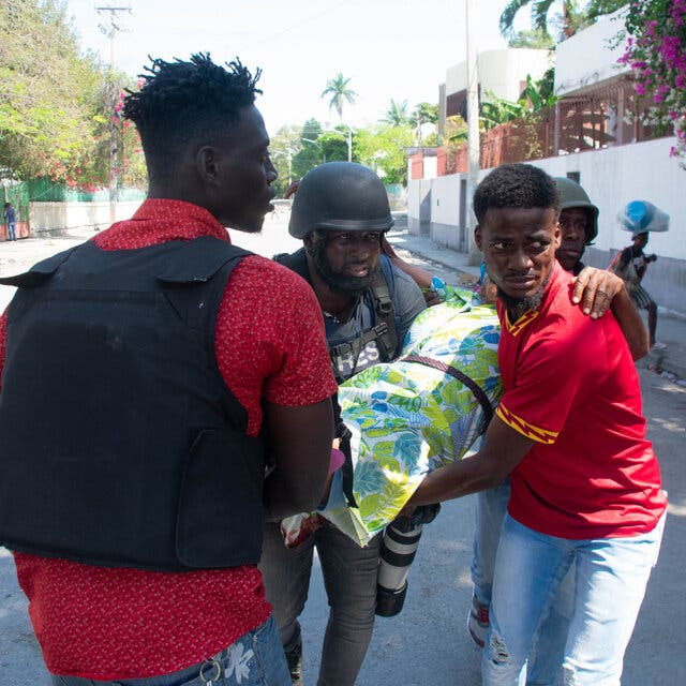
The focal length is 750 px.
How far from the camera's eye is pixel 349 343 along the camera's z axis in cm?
248

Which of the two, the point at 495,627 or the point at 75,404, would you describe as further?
the point at 495,627

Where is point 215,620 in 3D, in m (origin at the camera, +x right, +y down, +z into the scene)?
(-0.22, 0.49, 1.33)

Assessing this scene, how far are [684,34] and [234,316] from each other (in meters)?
7.53

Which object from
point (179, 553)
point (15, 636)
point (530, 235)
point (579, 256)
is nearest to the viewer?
point (179, 553)

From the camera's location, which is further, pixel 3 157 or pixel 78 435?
pixel 3 157

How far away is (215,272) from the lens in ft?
4.11

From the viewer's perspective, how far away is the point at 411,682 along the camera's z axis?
9.73 ft

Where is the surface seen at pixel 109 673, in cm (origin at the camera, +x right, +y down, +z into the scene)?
(-41, 58, 131)

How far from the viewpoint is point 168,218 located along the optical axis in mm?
1386

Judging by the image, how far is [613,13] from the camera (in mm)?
13445

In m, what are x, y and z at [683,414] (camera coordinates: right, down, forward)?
(2.96, 0.62, 6.52)

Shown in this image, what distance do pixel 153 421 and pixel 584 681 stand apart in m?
1.40

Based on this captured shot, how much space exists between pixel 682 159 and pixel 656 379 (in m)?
3.92

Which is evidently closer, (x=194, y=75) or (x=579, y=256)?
(x=194, y=75)

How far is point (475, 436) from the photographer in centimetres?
218

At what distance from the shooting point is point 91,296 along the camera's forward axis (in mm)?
1282

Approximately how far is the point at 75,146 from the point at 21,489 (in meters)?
24.5

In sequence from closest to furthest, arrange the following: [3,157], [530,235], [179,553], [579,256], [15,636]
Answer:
[179,553]
[530,235]
[579,256]
[15,636]
[3,157]

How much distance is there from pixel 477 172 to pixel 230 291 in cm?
1709

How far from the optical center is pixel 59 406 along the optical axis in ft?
4.14

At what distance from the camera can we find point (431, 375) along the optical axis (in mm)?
2123

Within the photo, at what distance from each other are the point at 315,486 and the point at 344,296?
1.16 m
